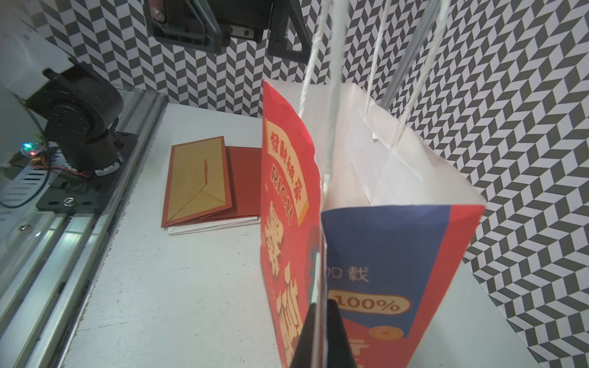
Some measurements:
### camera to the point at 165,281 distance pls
Roughly 28.3 centimeters from the viewpoint.

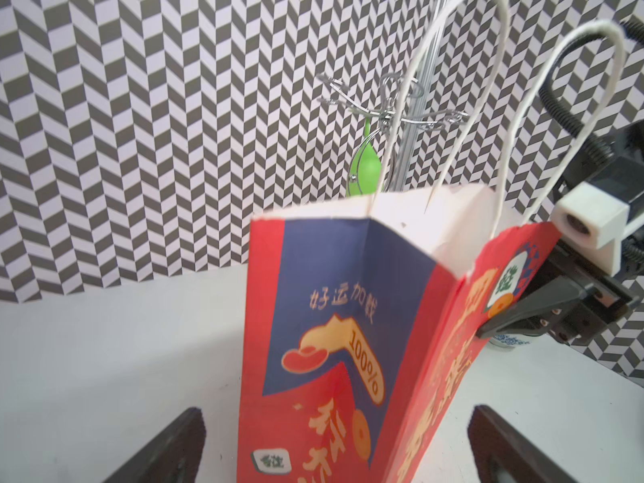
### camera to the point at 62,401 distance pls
Roughly 28.3 centimeters from the viewpoint.

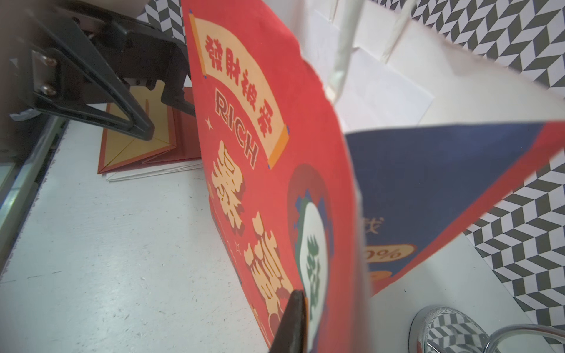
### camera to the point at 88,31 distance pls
Roughly 15.5 centimeters from the viewpoint.

